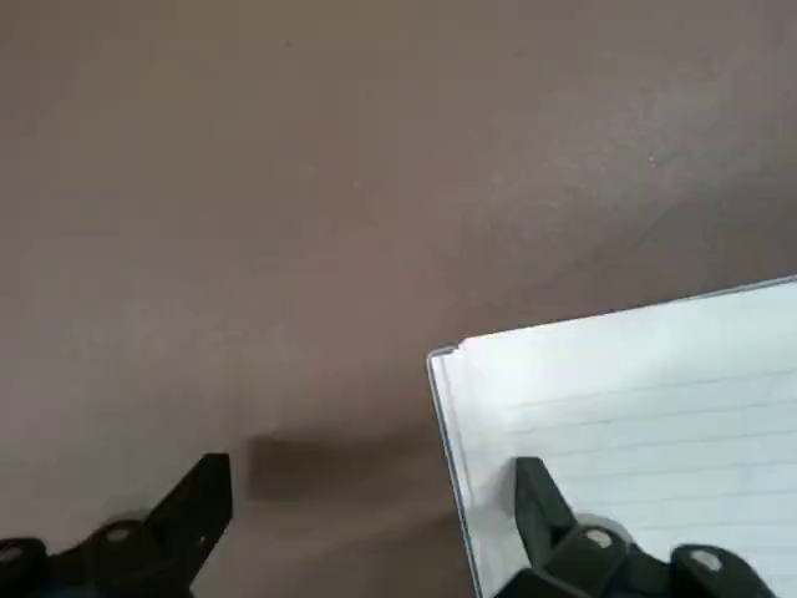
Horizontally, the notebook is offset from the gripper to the right.
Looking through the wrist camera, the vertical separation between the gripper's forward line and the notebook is 2.2 centimetres up.
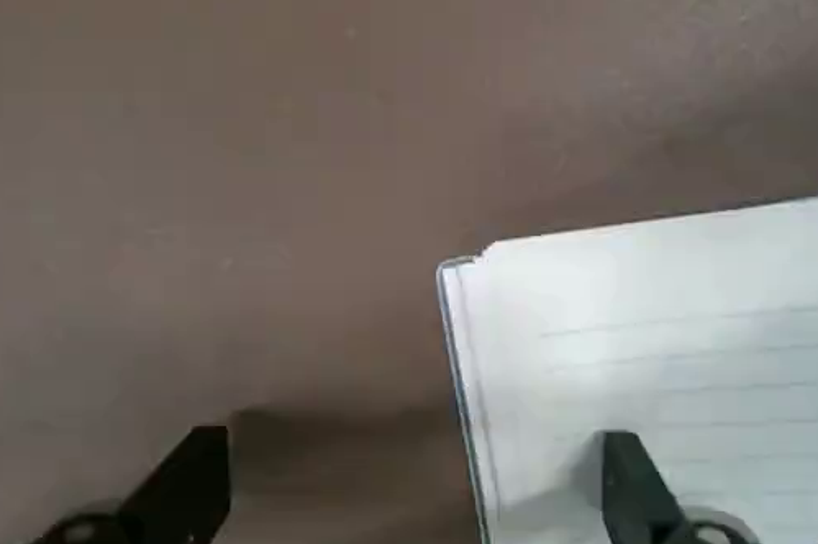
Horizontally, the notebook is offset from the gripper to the right.
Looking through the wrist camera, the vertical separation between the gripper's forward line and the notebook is 2.7 centimetres up.
